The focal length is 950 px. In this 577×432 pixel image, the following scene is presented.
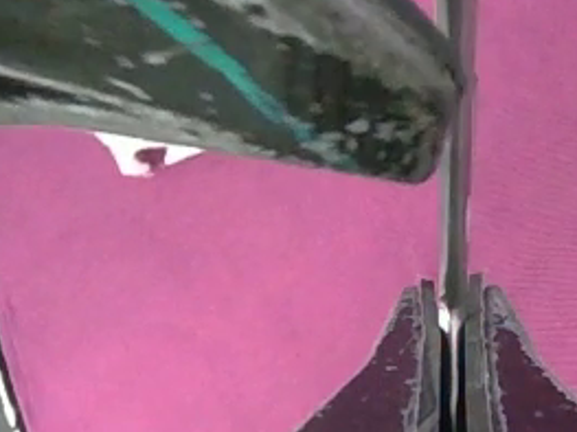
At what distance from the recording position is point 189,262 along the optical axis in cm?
37.5

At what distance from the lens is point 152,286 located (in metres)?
0.385

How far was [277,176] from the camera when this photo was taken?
13.94 inches

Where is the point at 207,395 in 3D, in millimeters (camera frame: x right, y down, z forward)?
(-28, 66, 360)

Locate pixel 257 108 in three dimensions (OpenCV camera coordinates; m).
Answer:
(-0.002, -0.007, 0.066)

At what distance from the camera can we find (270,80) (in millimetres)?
63

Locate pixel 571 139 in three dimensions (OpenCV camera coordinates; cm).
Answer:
(8.7, -2.4, 28.3)

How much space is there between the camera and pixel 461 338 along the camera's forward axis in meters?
0.118

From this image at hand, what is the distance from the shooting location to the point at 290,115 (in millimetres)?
66

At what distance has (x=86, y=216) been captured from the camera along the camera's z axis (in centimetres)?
41.5

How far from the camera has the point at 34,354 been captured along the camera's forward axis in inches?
16.59

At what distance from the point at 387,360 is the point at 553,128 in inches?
7.76

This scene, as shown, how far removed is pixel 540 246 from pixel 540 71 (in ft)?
0.185

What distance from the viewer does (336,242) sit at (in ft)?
1.094
